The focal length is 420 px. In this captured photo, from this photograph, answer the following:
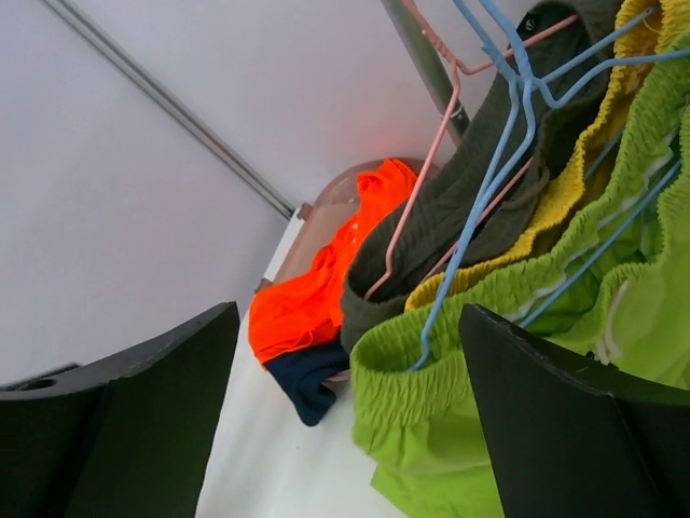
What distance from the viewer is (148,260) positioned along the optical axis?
808 mm

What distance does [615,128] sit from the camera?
26.5 centimetres

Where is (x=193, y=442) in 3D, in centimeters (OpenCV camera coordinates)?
(-4.5, 5.4, 11.0)

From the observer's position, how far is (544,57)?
313mm

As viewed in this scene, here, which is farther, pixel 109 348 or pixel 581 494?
pixel 109 348

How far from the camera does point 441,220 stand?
0.318 meters

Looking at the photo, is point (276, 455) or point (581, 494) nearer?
point (581, 494)

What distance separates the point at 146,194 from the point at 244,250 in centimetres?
24.8

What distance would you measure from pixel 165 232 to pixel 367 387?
717 millimetres

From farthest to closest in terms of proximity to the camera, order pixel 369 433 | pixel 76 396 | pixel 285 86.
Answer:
pixel 285 86, pixel 369 433, pixel 76 396

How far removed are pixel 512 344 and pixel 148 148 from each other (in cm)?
85.0

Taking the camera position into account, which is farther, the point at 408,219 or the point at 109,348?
the point at 109,348

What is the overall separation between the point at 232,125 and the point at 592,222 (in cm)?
74.1

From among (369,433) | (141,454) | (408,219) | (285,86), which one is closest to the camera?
(141,454)

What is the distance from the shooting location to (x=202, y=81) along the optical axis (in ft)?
2.452

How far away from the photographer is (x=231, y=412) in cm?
80.5

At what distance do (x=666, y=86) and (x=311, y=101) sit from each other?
543 millimetres

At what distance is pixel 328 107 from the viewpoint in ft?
2.295

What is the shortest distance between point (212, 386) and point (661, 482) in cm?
10.5

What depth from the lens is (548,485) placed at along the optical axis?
100 millimetres

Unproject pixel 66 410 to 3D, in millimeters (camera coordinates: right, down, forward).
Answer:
(-47, 27, 64)

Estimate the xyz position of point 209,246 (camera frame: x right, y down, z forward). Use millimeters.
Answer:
(-329, 5, 906)

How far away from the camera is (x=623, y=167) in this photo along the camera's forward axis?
0.248 m
